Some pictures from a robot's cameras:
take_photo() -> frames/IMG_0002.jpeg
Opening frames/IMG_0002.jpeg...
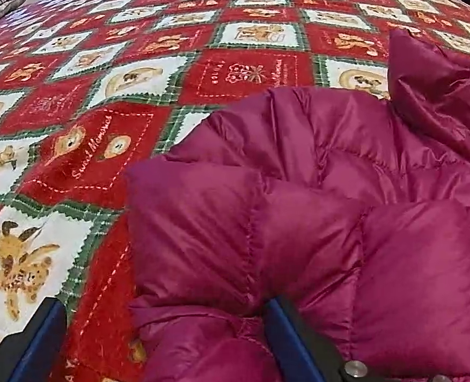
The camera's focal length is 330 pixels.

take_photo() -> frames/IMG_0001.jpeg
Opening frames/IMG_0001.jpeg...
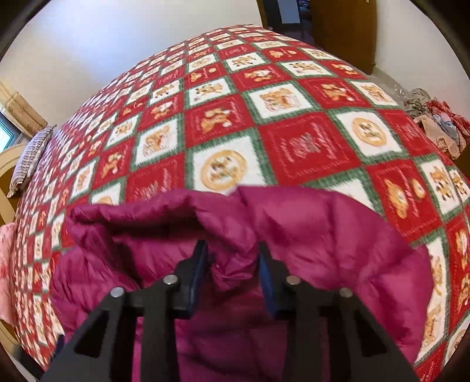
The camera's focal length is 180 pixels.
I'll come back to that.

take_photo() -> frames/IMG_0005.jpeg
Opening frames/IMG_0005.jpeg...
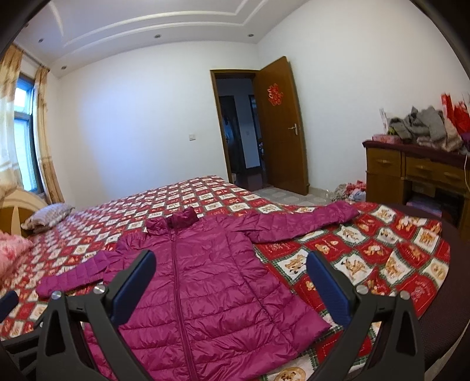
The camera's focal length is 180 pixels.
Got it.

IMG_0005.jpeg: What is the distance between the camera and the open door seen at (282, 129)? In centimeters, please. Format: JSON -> {"value_cm": 251.5}
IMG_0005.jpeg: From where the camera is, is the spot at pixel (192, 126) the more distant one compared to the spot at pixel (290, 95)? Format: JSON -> {"value": true}
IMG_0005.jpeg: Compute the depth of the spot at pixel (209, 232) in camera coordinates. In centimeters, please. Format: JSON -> {"value_cm": 57.0}
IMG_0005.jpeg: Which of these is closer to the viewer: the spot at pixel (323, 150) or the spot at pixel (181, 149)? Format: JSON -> {"value": "spot at pixel (323, 150)"}
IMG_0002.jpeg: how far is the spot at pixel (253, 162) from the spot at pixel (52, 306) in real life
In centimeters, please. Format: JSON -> {"value_cm": 9.4}
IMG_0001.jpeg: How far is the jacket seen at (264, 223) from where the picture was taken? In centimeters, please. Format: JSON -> {"value_cm": 12.9}
